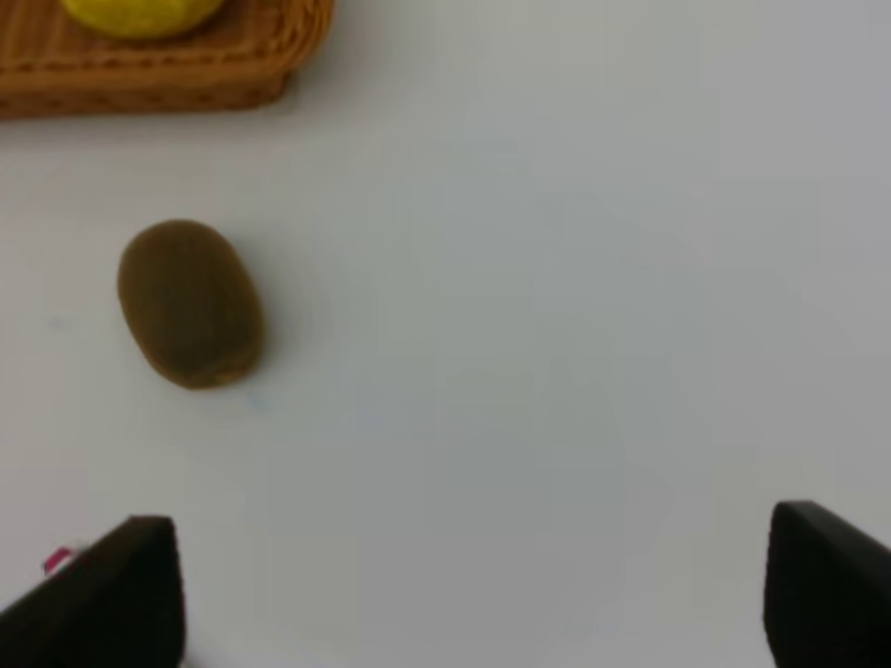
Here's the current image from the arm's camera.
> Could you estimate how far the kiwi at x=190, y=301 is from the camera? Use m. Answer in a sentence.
Relative to the camera, the kiwi at x=190, y=301 sits at a depth of 0.344 m.
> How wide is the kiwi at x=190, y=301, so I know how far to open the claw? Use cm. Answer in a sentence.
The kiwi at x=190, y=301 is roughly 5.3 cm across.
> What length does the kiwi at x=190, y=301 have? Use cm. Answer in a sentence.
Measured along its longest side, the kiwi at x=190, y=301 is about 7.6 cm.
